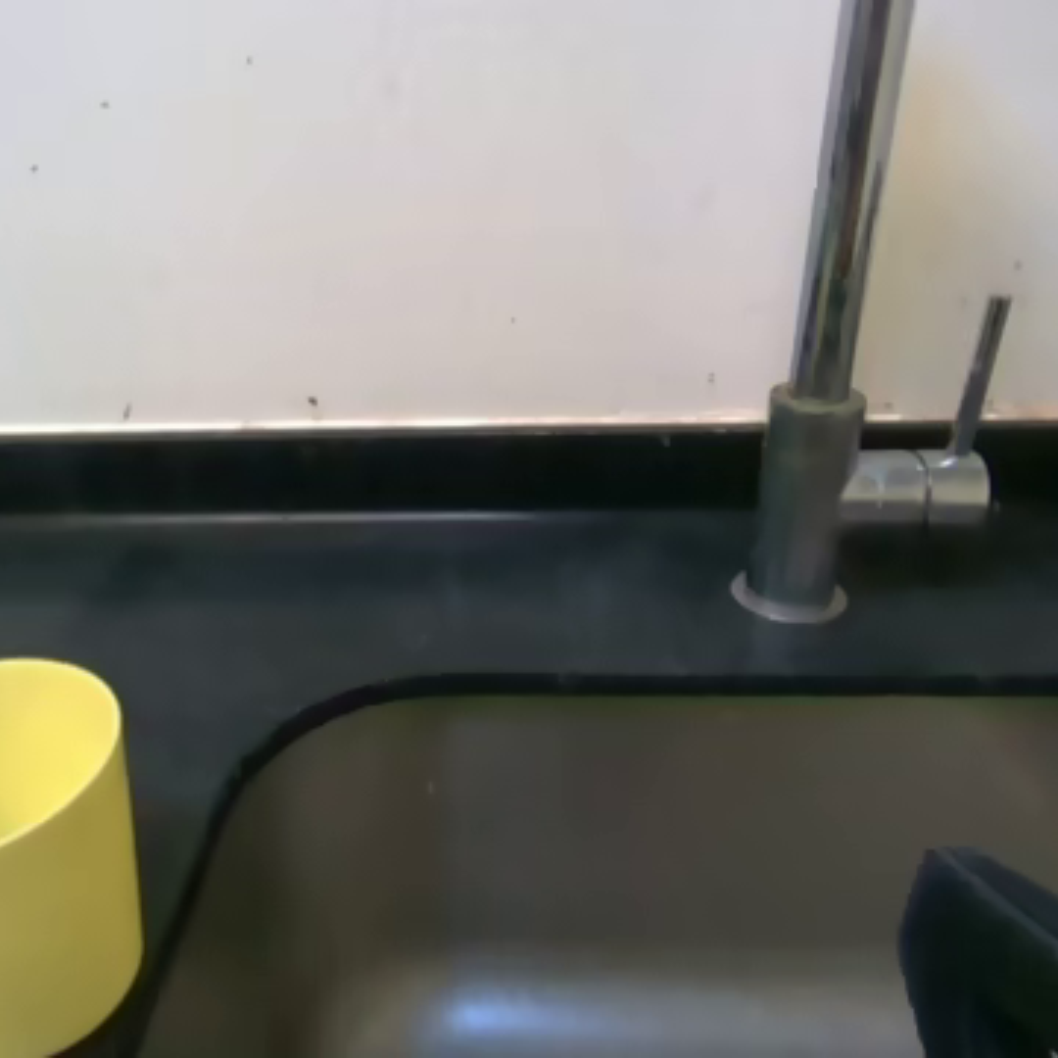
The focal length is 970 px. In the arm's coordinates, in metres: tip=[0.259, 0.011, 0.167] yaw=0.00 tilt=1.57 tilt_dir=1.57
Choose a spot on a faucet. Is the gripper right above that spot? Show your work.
Faucet: at (839, 383)
Where the gripper would land: below the picture
Gap right in the picture ≈ 0.146 m
Gap up in the picture ≈ 0.290 m
Picture right, in the arm's axes = (cos(yaw), sin(yaw)) = (cos(0.00), sin(0.00)) = (1.000, 0.000)
Picture up, in the arm's axes = (-sin(yaw), cos(yaw)) = (0.000, 1.000)
Move = gap right × picture right + gap up × picture up = 0.146 × (1.000, 0.000) + 0.290 × (0.000, 1.000) = (0.146, 0.290) m
New position = tip + move = (0.259, 0.011) + (0.146, 0.290) = (0.405, 0.301) m
Distance to move = √(0.146² + 0.290²) = 0.325 m
Lined up (within 0.02 m)? 0.325 ≥ 0.02, so no
